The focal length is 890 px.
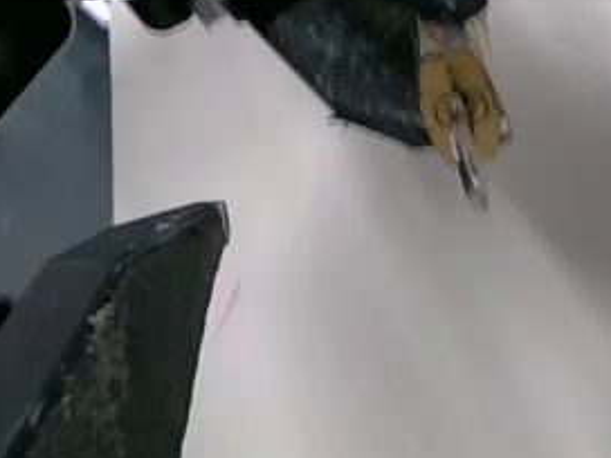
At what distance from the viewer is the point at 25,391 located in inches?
2.62

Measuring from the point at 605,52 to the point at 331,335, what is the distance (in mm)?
109

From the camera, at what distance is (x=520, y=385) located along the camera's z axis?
0.678 ft

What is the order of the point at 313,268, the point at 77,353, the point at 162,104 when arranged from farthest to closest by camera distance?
the point at 162,104, the point at 313,268, the point at 77,353

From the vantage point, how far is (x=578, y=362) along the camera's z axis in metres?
0.201

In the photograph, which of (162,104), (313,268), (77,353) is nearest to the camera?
(77,353)

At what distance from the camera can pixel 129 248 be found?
0.084 metres

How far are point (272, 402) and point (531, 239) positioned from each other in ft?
0.270

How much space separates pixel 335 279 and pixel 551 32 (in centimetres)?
9.5

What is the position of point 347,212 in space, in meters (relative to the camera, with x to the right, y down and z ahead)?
(0.013, -0.005, 0.266)

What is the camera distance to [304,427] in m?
0.237

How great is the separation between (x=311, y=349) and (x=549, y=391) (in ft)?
0.234

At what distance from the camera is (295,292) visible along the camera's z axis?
262 millimetres

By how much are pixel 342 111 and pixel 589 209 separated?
0.255ft

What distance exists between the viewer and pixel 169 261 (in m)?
0.088

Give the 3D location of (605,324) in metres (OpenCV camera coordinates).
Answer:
(0.069, 0.022, 0.200)

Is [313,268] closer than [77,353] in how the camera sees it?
No

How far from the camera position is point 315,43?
0.172 meters

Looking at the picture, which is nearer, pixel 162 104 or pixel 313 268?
pixel 313 268

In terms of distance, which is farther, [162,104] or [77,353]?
[162,104]

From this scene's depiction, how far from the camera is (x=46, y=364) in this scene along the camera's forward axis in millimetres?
69

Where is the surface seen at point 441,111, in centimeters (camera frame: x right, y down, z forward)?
(2.1, -1.9, 13.7)
